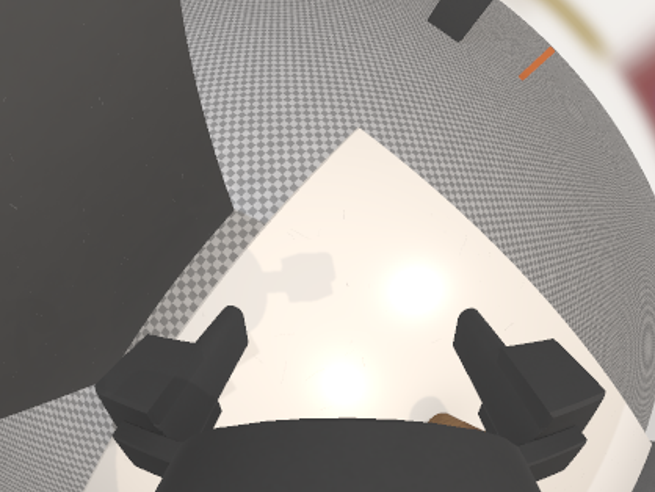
Q1. At what distance from the camera does point (209, 173) appear? (Unit: centimeters)
A1. Depth: 64.8 cm.

Q2. Find the real distance, not the image one, between point (373, 390) and point (417, 245). (Unit: centimeters)
A2. That's roughly 12.2 cm.

Q3. Compute the depth of point (281, 65) in camera coordinates. (Unit: centimeters)
A3. It's roughly 118.5 cm from the lens.

Q4. the depth at point (417, 245)? (Unit: centimeters)
A4. The camera is 22.3 cm from point (417, 245).

Q5. Estimate the distance between the camera and point (455, 157). (Unit: centimeters)
A5. Maybe 125.5 cm.

